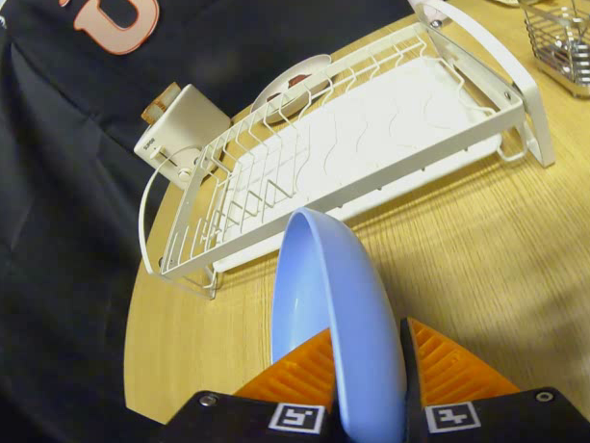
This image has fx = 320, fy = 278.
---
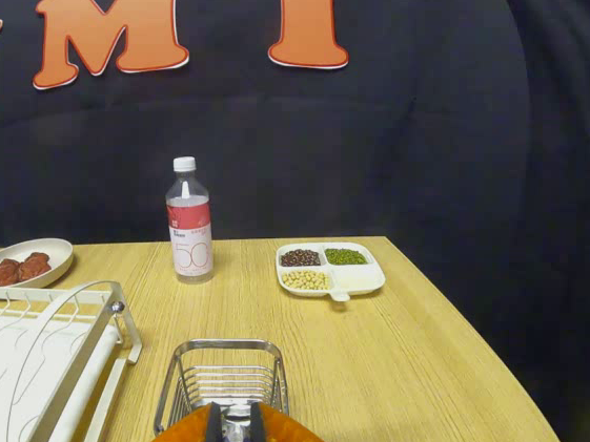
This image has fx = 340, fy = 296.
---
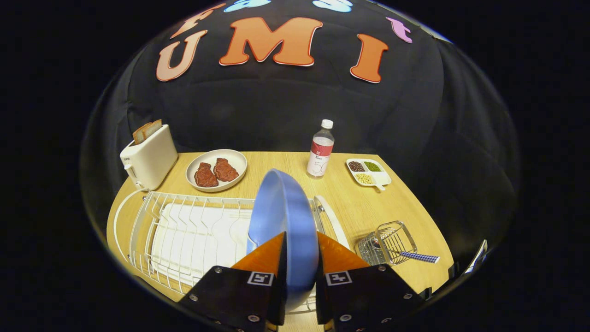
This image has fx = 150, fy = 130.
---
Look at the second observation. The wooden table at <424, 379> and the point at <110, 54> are 77 cm apart.
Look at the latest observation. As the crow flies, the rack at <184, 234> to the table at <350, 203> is 42 cm.
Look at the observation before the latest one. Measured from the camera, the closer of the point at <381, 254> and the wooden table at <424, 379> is the wooden table at <424, 379>.
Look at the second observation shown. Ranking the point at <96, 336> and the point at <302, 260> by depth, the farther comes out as the point at <302, 260>.
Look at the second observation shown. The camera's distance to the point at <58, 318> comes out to 34 cm.
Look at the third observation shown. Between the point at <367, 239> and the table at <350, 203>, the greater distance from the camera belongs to the table at <350, 203>.
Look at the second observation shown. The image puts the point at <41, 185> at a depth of 60 cm.
